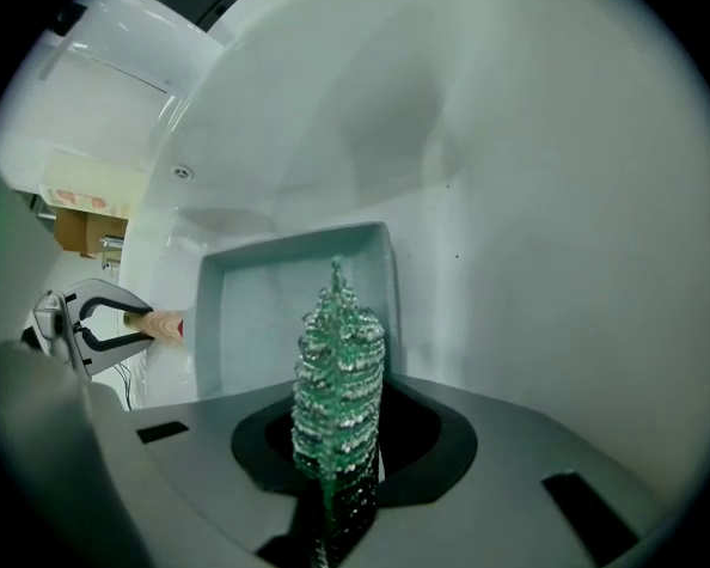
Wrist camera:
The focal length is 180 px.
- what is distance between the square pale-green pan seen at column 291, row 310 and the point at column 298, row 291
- around 0.8 in
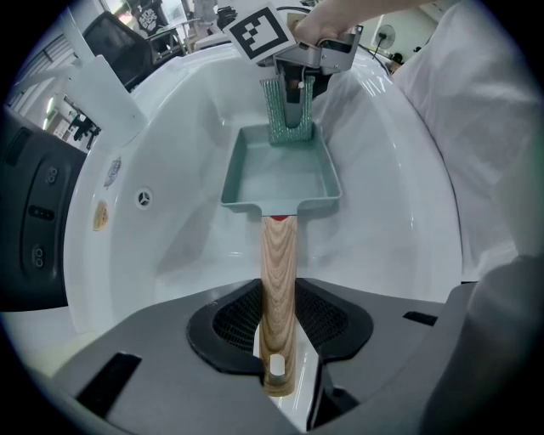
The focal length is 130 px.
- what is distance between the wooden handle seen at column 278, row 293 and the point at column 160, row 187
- around 7.7 in
